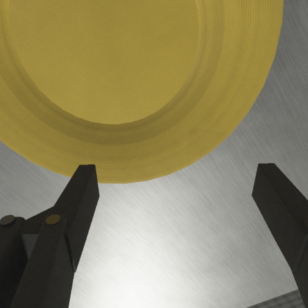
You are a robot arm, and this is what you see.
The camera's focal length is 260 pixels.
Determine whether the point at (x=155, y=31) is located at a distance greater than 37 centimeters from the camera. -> No
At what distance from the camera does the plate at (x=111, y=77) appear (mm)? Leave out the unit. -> 169
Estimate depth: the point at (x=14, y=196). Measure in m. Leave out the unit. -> 0.223
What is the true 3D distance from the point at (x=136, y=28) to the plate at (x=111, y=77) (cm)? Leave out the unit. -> 3.4
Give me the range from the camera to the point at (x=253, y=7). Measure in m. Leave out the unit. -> 0.139
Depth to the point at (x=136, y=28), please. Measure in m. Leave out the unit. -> 0.154
